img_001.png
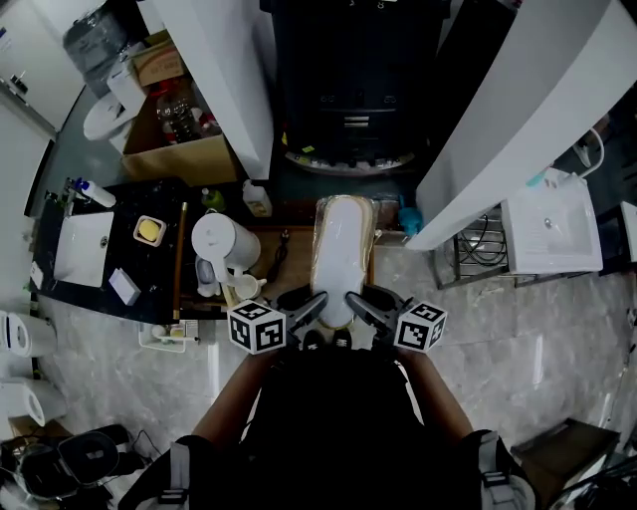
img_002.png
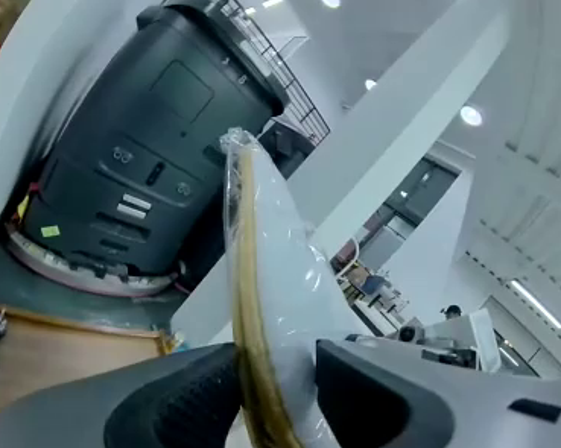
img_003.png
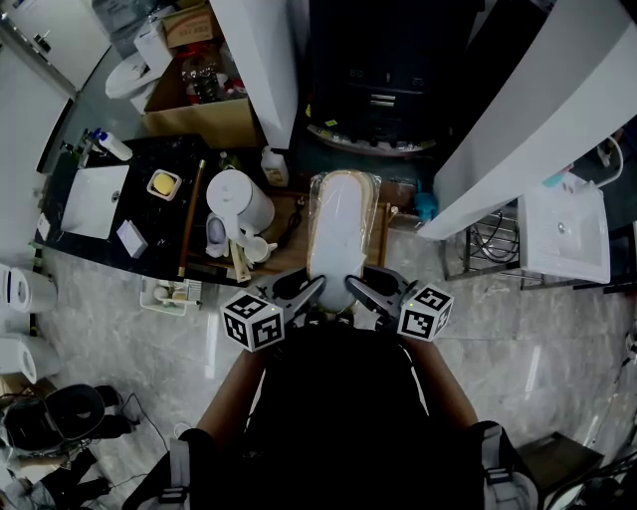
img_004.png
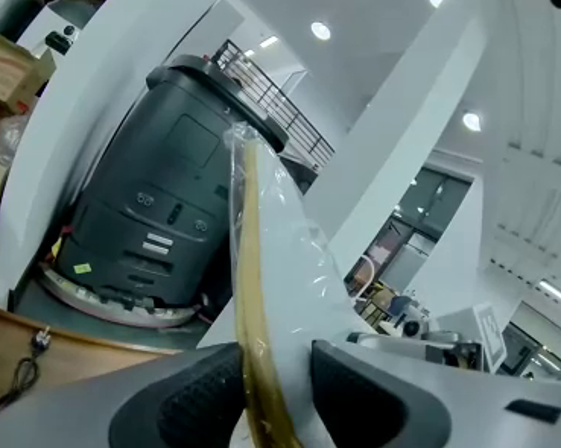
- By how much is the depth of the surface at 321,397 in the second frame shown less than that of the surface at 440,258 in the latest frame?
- 182.5 inches
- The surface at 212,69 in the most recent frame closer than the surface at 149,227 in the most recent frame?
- yes
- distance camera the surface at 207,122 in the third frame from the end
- 26.6 inches
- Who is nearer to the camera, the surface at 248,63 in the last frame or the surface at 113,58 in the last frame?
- the surface at 113,58 in the last frame
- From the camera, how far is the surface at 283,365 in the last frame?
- 4.0 inches
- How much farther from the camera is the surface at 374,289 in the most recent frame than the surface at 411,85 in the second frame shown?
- 156.5 inches
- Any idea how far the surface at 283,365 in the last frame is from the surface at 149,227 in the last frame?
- 30.9 inches
